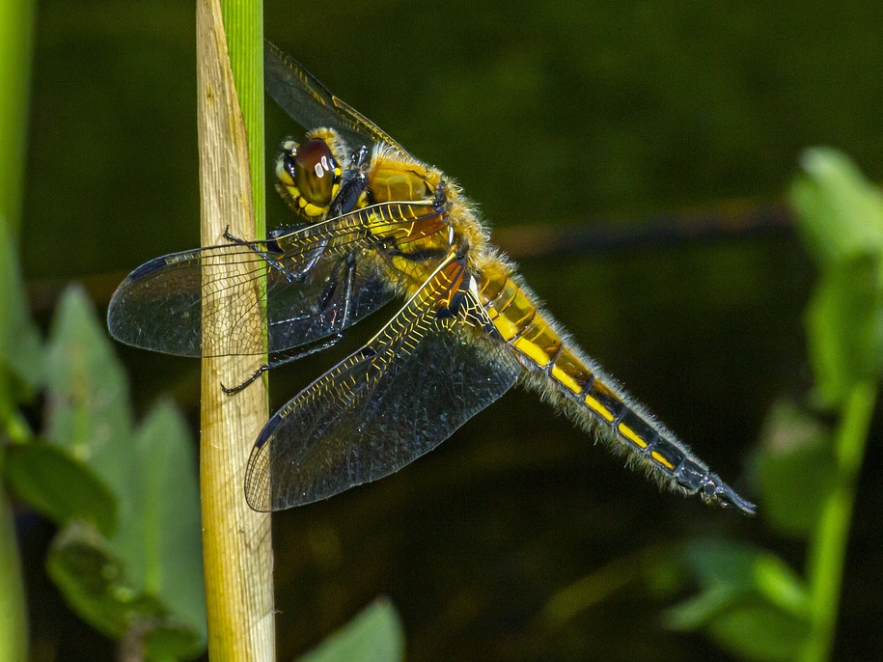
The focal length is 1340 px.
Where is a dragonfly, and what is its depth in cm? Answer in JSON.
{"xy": [359, 275], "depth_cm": 9.9}
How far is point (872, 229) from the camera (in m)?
0.105
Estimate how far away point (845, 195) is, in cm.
10.5
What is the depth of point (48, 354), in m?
0.082
